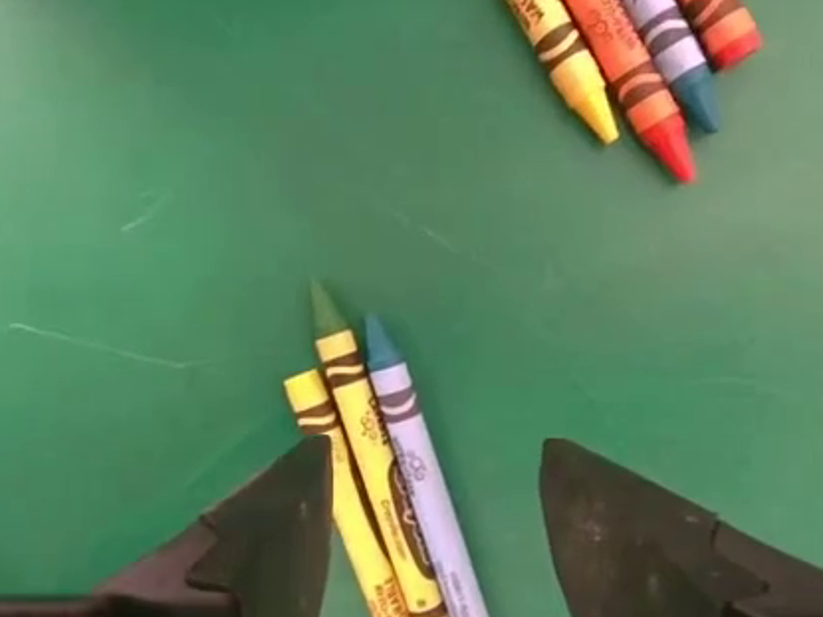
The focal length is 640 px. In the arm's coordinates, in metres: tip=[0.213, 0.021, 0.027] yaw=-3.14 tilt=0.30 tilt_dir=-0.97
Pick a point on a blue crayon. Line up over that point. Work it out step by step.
Blue crayon: pixel (389, 375)
Spot straight below the gripper: (453, 420)
Gap right in the image ≈ -0.014 m
Gap up in the image ≈ 0.011 m
Image right, in the arm's axes = (cos(yaw), sin(yaw)) = (cos(-3.14), sin(-3.14)) = (-1.000, -0.002)
Image up, in the arm's axes = (-sin(yaw), cos(yaw)) = (0.002, -1.000)
Move = gap right × image right + gap up × image up = -0.014 × (-1.000, -0.002) + 0.011 × (0.002, -1.000) = (0.014, -0.011) m
New position = tip + move = (0.213, 0.021) + (0.014, -0.011) = (0.227, 0.010) m
Distance to move = √(0.014² + (-0.011)²) = 0.018 m
Lined up before the move (within 0.02 m)? 0.018 < 0.02, so yes
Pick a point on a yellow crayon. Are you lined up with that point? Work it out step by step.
Yellow crayon: pixel (306, 389)
Spot straight below the gripper: (453, 420)
Gap right in the image ≈ -0.033 m
Gap up in the image ≈ 0.008 m
Image right, in the arm's axes = (cos(yaw), sin(yaw)) = (cos(-3.14), sin(-3.14)) = (-1.000, -0.002)
Image up, in the arm's axes = (-sin(yaw), cos(yaw)) = (0.002, -1.000)
Move = gap right × image right + gap up × image up = -0.033 × (-1.000, -0.002) + 0.008 × (0.002, -1.000) = (0.033, -0.008) m
New position = tip + move = (0.213, 0.021) + (0.033, -0.008) = (0.246, 0.013) m
Distance to move = √(0.033² + (-0.008)²) = 0.034 m
Lined up (within 0.02 m)? 0.034 ≥ 0.02, so no
